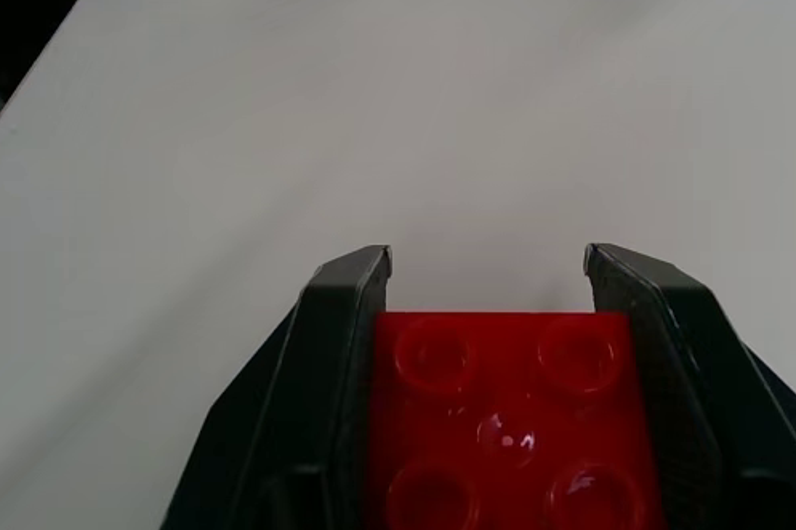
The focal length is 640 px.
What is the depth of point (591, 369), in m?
0.07
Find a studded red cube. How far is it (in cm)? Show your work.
Pixel: (511, 490)
Edge pixels: (369, 456), (651, 458)
Size in pixels = √((651 - 369)² + (458 - 456)²) = 282 px
Physical size ≈ 3.0 cm
Distance = focal length · physical size / size in pixels = 640 · 3.0 / 282 = 6.8 cm
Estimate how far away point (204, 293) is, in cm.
12.3
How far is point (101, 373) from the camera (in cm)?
11.4
